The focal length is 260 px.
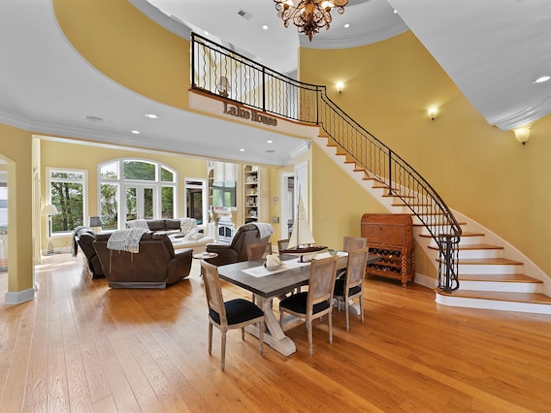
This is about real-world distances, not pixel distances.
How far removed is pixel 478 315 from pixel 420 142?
12.5 ft

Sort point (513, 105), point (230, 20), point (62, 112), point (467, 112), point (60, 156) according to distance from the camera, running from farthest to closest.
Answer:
point (60, 156) > point (230, 20) > point (467, 112) > point (62, 112) > point (513, 105)

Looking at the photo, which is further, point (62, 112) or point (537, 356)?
point (62, 112)

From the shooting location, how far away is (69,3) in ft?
8.31

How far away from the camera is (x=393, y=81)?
602 centimetres

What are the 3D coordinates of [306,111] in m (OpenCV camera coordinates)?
(0.81, -2.44, 6.63)

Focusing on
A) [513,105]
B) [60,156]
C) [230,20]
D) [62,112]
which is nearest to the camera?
[513,105]

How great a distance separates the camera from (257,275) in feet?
8.75

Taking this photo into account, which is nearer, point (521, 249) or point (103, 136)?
point (521, 249)

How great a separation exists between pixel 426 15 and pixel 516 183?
3784 millimetres

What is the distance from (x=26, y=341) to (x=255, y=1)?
6.64m

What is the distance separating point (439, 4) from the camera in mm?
1771

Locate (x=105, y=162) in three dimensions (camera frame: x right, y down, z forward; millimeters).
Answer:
(-5623, -1470, 8926)

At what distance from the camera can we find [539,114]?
3484 mm

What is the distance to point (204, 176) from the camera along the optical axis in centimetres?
1102

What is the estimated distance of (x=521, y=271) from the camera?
3.98 meters

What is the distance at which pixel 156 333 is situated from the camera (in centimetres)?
304

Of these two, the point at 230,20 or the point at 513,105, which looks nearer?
the point at 513,105

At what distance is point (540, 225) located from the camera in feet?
12.1

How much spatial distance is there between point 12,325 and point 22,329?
263 millimetres

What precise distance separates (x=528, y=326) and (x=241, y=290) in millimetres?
3961

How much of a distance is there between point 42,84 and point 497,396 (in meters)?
5.40

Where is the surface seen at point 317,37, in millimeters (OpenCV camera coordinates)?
(1093, -4315, 6542)
